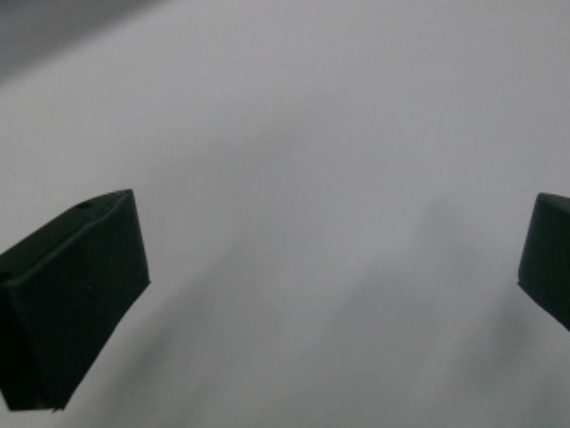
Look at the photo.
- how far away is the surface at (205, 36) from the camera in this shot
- The surface at (205, 36) lies at roughly 17.6 centimeters from the camera.
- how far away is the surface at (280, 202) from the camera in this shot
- The surface at (280, 202) lies at roughly 13.1 centimeters from the camera.
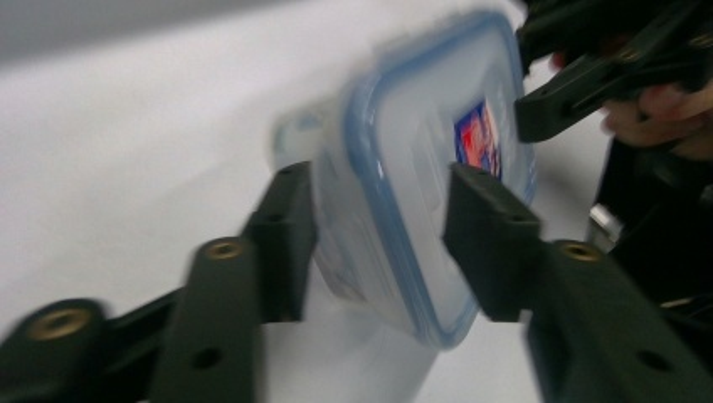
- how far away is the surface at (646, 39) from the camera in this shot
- The surface at (646, 39) lies at roughly 14.3 centimeters from the camera.
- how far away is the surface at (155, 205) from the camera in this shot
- The surface at (155, 205) lies at roughly 13.2 centimeters from the camera.
